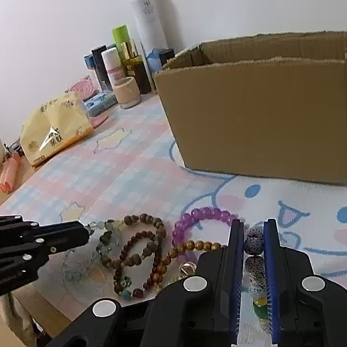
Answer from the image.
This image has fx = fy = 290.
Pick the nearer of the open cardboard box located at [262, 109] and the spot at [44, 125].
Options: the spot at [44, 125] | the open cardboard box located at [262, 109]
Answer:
the open cardboard box located at [262, 109]
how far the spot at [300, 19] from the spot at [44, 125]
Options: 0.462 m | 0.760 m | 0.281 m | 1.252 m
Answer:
0.462 m
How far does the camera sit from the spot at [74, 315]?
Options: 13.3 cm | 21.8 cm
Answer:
21.8 cm
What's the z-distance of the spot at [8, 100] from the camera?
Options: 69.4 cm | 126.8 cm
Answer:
126.8 cm
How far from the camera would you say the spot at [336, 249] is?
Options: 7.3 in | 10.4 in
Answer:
7.3 in
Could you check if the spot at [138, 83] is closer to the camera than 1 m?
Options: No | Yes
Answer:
Yes
